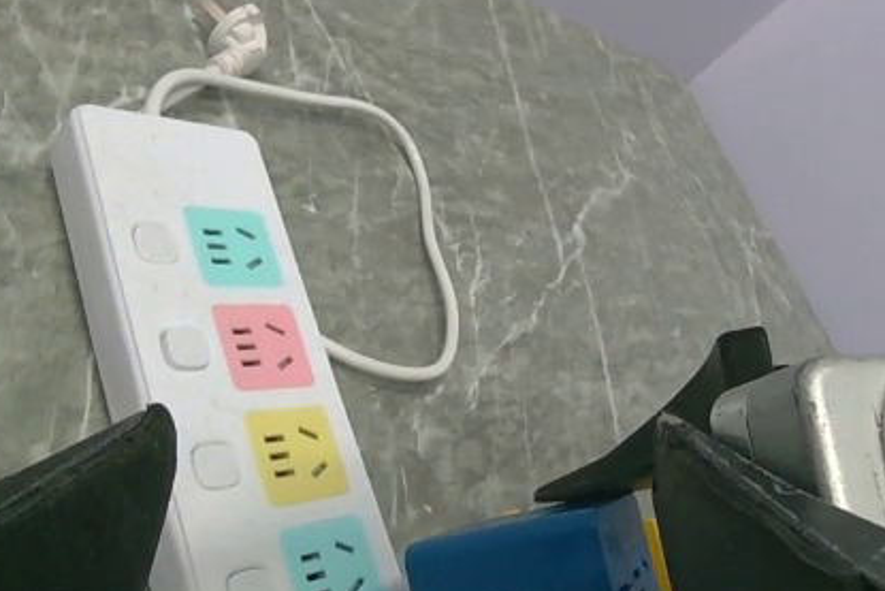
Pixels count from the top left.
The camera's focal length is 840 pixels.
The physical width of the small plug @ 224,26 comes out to 2.9 centimetres.
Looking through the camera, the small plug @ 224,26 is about 40.3 centimetres away.
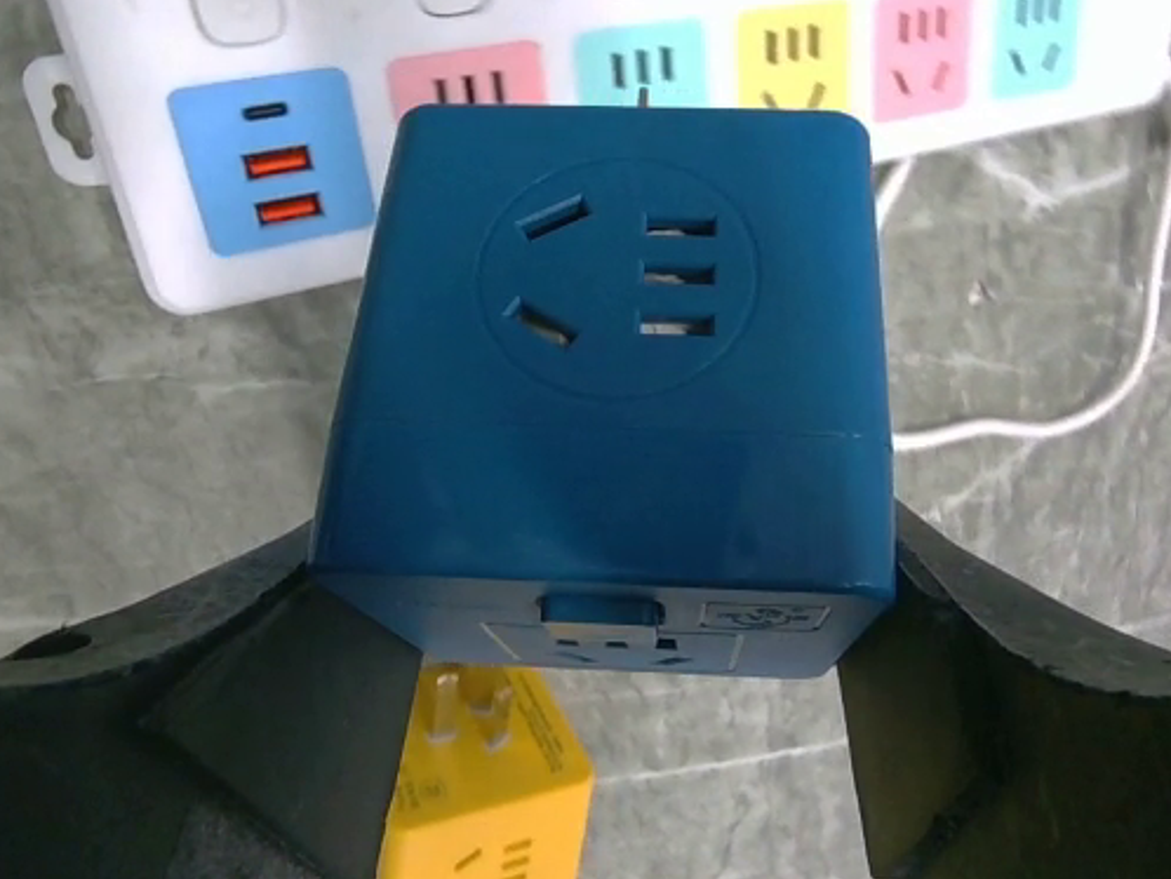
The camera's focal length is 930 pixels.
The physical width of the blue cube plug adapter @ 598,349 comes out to 5.7 centimetres.
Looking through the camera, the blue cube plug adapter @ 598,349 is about 9.9 centimetres away.
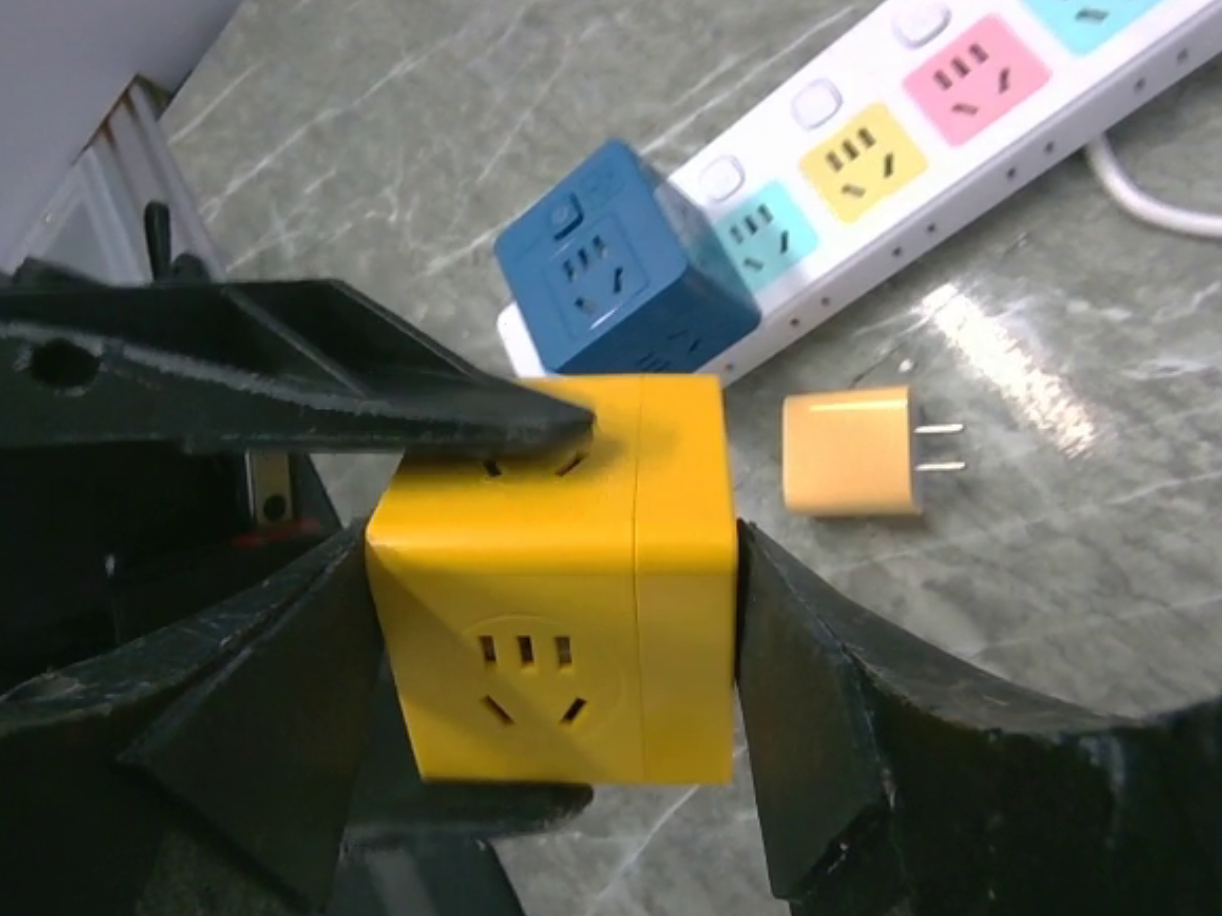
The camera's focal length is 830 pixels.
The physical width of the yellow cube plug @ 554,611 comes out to 5.6 centimetres.
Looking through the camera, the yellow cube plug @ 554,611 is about 12.8 centimetres away.
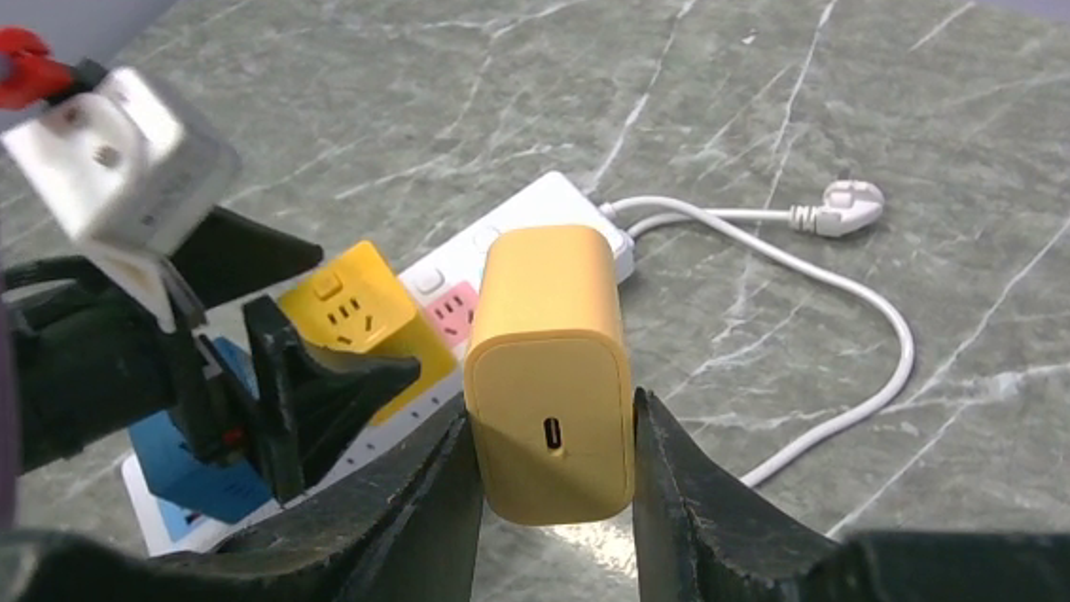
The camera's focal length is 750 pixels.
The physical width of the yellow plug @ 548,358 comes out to 2.7 centimetres.
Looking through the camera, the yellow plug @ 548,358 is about 12.1 centimetres away.
